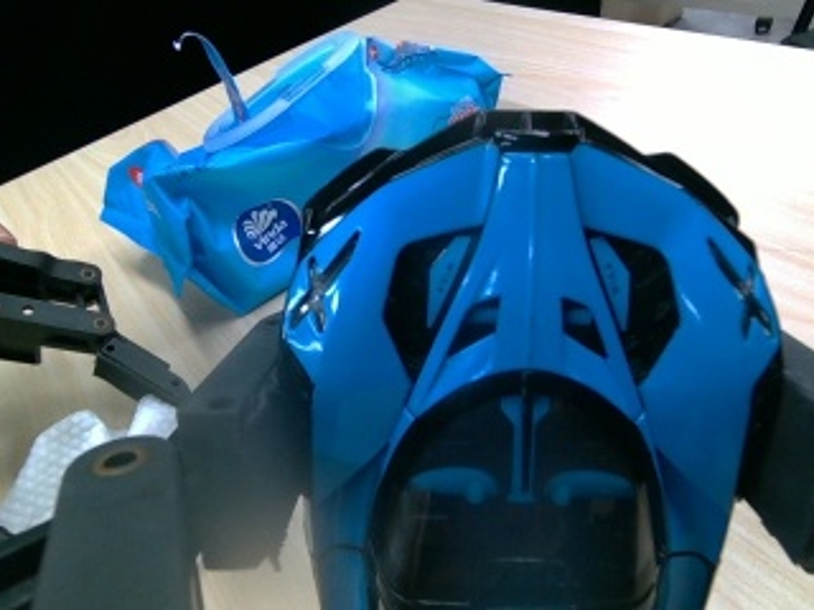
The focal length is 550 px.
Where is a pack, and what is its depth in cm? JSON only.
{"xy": [301, 163], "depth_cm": 25.9}
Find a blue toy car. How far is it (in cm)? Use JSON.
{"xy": [530, 369], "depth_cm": 6.2}
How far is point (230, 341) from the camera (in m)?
0.260
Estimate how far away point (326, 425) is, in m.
0.069
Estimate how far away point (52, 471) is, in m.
0.179
